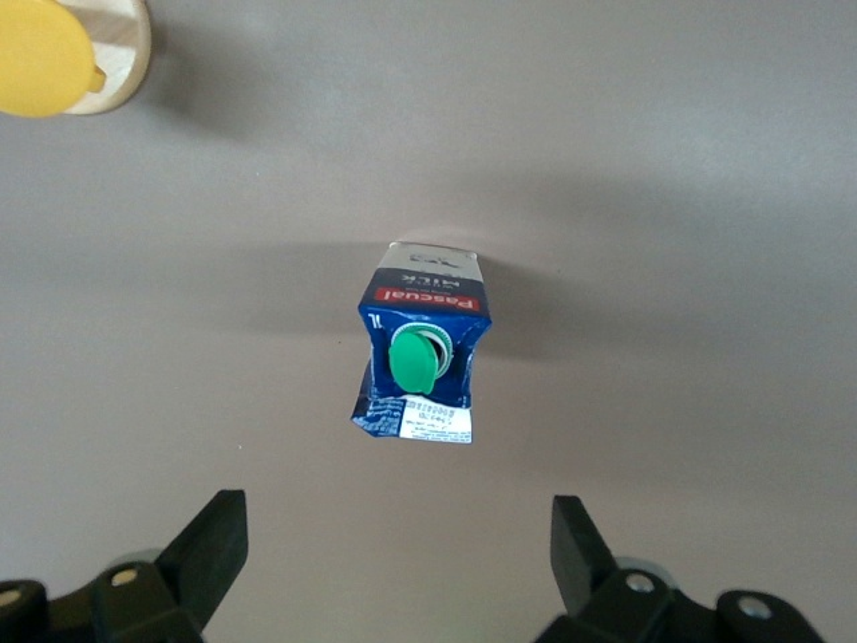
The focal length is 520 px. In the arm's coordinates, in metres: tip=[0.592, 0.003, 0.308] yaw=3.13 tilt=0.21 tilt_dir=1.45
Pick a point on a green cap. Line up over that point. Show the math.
Green cap: pixel (415, 365)
Spot straight below the gripper: (416, 392)
Gap right in the picture ≈ 0.000 m
Gap up in the picture ≈ 0.014 m
Picture right, in the arm's axes = (cos(yaw), sin(yaw)) = (cos(3.13), sin(3.13)) = (-1.000, 0.012)
Picture up, in the arm's axes = (-sin(yaw), cos(yaw)) = (-0.012, -1.000)
Move = gap right · picture right + gap up · picture up = 0.000 · (-1.000, 0.012) + 0.014 · (-0.012, -1.000) = (0.000, -0.014) m
New position = tip + move = (0.592, 0.003) + (0.000, -0.014) = (0.592, -0.011) m
Length of the move = √(0.000² + (-0.014)²) = 0.014 m
Lined up to begin with (within 0.02 m)? 0.014 < 0.02, so yes
